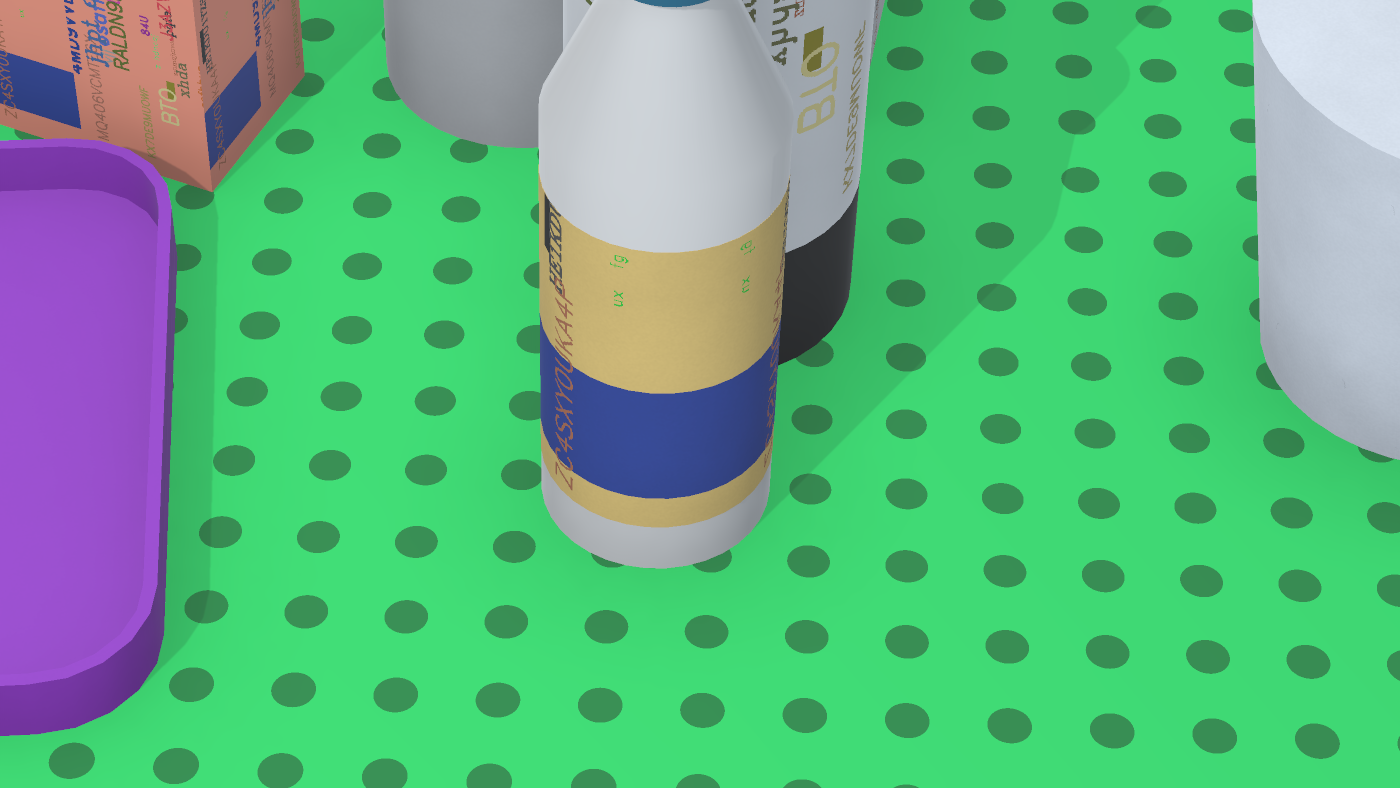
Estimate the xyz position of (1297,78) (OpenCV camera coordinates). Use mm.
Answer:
(139, -73, 769)

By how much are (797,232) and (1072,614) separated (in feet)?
0.382

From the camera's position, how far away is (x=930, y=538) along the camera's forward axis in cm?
81.4

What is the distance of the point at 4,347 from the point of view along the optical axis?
2.776 feet

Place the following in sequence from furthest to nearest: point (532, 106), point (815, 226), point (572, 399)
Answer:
point (532, 106), point (815, 226), point (572, 399)

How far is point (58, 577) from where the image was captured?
0.793 m

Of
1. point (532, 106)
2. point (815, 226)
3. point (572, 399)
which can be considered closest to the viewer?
point (572, 399)

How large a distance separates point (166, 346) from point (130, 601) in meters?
0.073

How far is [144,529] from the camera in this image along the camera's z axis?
80.4 cm

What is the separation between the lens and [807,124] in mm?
797

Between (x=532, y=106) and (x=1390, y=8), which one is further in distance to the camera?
(x=532, y=106)

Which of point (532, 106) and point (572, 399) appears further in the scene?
point (532, 106)

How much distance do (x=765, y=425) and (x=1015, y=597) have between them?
74 millimetres

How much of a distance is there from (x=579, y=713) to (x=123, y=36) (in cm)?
22.7

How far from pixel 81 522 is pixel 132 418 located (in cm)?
3.6

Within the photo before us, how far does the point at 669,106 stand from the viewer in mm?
709

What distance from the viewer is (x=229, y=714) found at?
2.524ft

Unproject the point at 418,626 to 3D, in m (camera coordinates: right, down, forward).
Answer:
(-0.067, 0.055, 0.790)

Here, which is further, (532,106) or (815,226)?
(532,106)

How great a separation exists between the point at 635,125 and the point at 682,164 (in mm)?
13

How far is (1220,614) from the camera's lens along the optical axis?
799mm

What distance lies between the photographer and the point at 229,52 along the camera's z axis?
34.46 inches

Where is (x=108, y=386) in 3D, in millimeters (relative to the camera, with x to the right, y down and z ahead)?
(-149, -2, 837)
